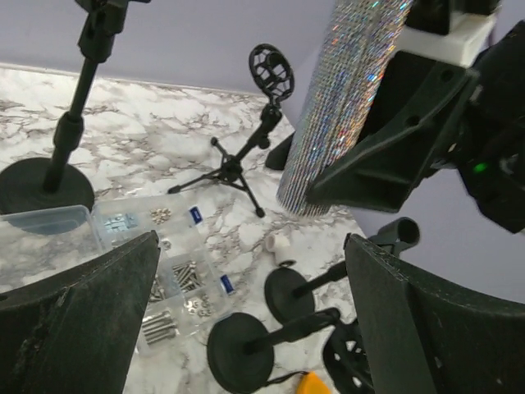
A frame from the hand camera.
Question: If a crop mistakenly cut the glitter-covered microphone out of the photo, which half was kept, left or right?
Answer: Left.

Question: If the gripper is at the image centre, which way, left or right, must it move in the image to get away from the glitter-covered microphone?
Answer: Left.

